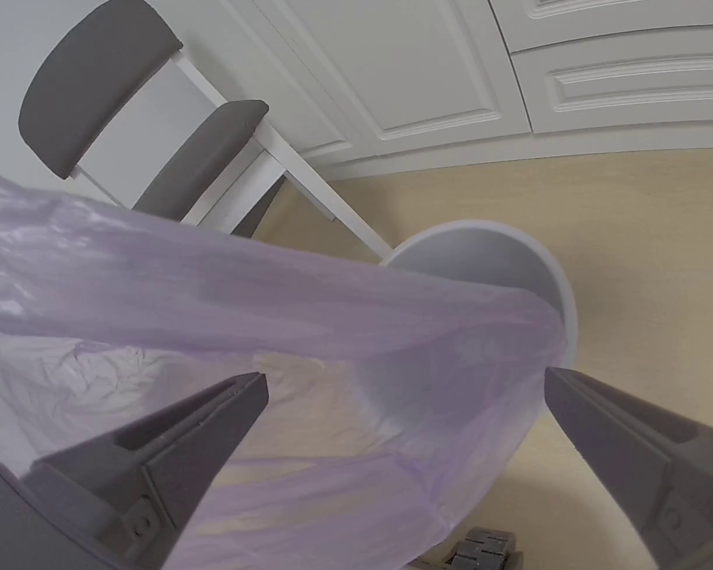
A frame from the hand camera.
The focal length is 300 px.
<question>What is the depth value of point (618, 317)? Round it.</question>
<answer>35 centimetres.</answer>
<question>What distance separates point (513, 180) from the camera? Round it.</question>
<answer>56 centimetres.</answer>
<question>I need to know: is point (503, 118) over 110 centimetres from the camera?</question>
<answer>No.</answer>
